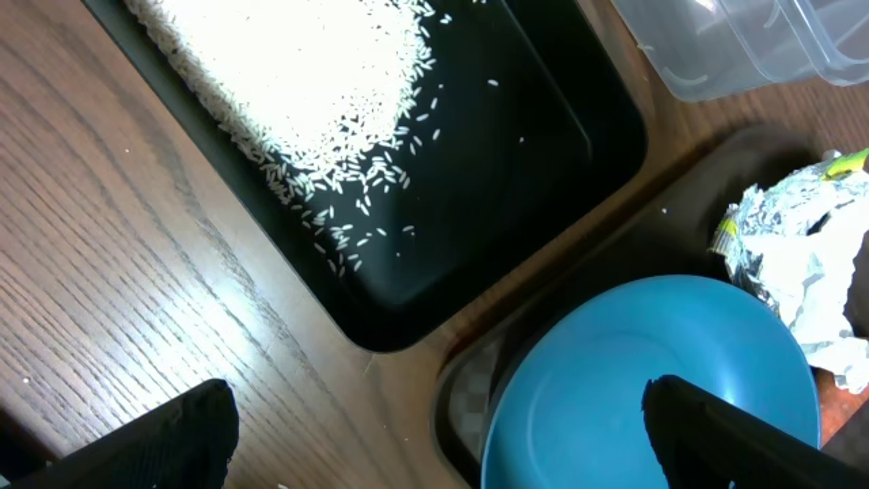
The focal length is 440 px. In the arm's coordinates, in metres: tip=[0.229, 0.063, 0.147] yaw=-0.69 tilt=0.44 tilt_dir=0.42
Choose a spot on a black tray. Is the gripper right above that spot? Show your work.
Black tray: pixel (498, 192)
Where the gripper would land: (379, 286)
Gap right in the picture ≈ 0.067 m
Gap up in the picture ≈ 0.054 m
Picture right, in the arm's axes = (cos(yaw), sin(yaw)) = (cos(-0.69), sin(-0.69)) = (0.771, -0.637)
Picture up, in the arm's axes = (-sin(yaw), cos(yaw)) = (0.637, 0.771)
Move = gap right · picture right + gap up · picture up = 0.067 · (0.771, -0.637) + 0.054 · (0.637, 0.771) = (0.086, -0.001) m
Target = tip + move = (0.229, 0.063) + (0.086, -0.001) = (0.315, 0.062) m
Length of the move = √(0.086² + (-0.001)²) = 0.086 m
Lined up (within 0.02 m)? 0.086 ≥ 0.02, so no
